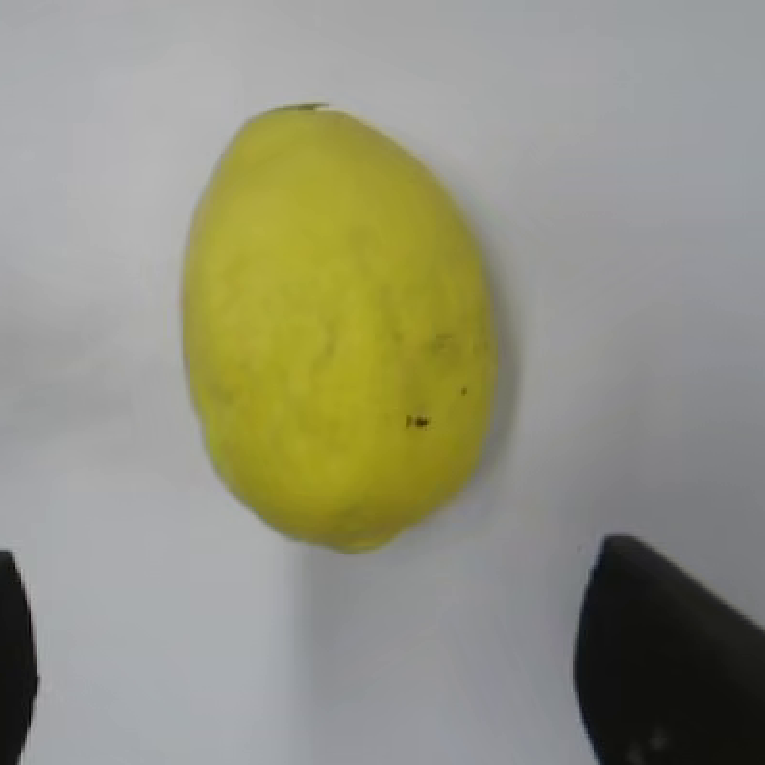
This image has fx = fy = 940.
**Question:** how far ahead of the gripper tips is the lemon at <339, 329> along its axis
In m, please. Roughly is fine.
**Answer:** 0.05 meters more.

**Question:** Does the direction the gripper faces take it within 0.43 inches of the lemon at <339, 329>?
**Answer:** No.

